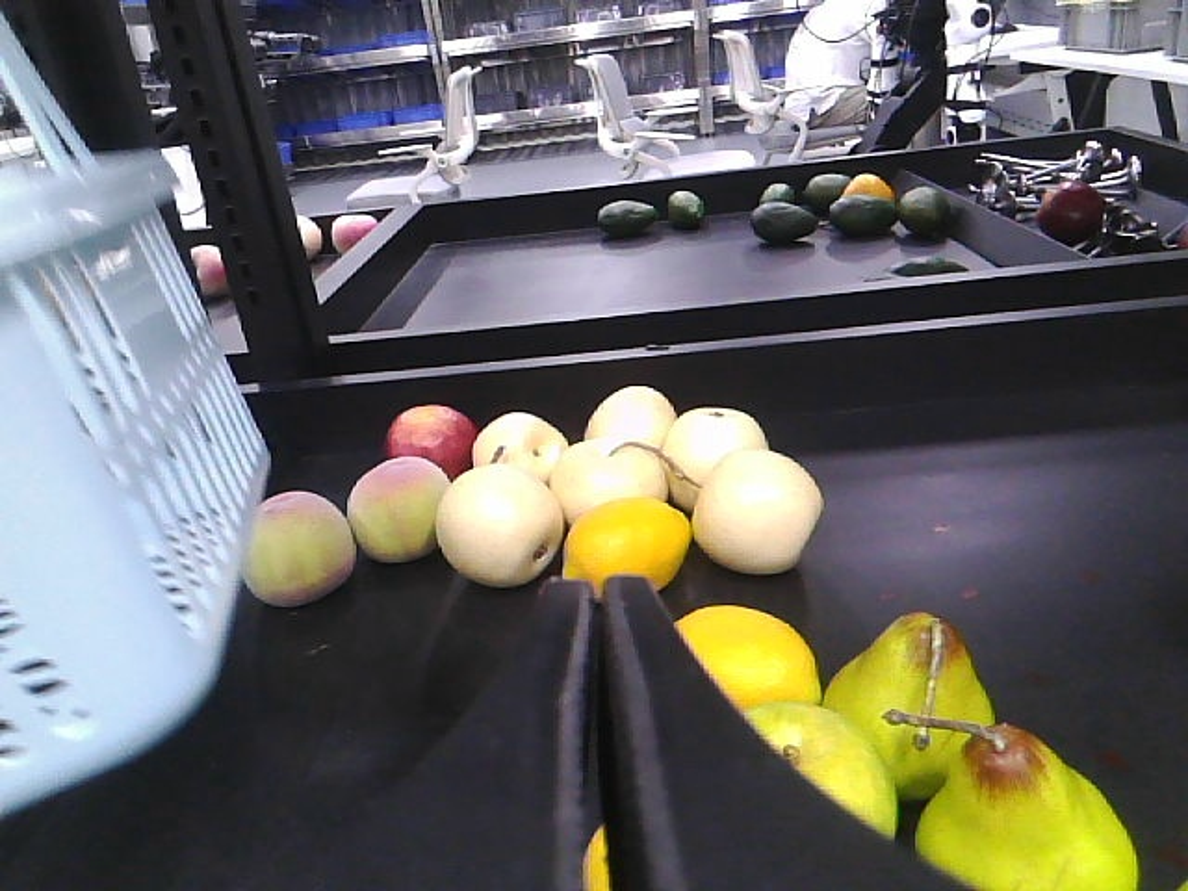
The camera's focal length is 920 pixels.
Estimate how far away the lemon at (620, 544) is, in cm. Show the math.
Physical span ≈ 8.0 cm
Edges: (565, 548), (689, 540)
Span in the image = √((689 − 565)² + (548 − 540)²) = 124 px
Depth = focal length × physical span ÷ span in the image = 920 × 8.0 ÷ 124 = 59.4 cm
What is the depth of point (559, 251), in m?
1.444
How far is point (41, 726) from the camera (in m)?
0.261
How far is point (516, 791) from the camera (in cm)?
7.0
